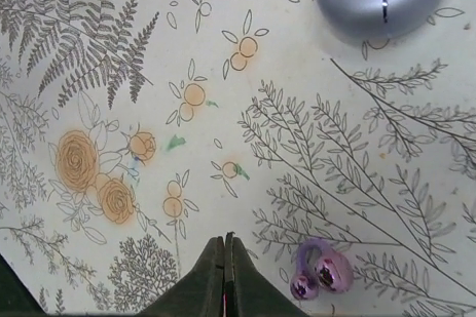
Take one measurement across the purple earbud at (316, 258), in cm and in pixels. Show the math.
Real size ≈ 2.2 cm
Edges: (312, 238), (323, 287)
Apparent size = √((323 − 312)² + (287 − 238)²) = 50 px
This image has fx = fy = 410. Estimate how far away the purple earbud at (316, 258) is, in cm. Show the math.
Distance = focal length × real size / apparent size = 410 × 2.2 / 50 = 18.0 cm
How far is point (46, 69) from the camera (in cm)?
26.1
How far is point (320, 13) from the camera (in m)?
0.170
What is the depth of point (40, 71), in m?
0.265
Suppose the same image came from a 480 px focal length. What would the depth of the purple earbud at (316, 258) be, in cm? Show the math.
Distance = focal length × real size / apparent size = 480 × 2.2 / 50 = 21.1 cm
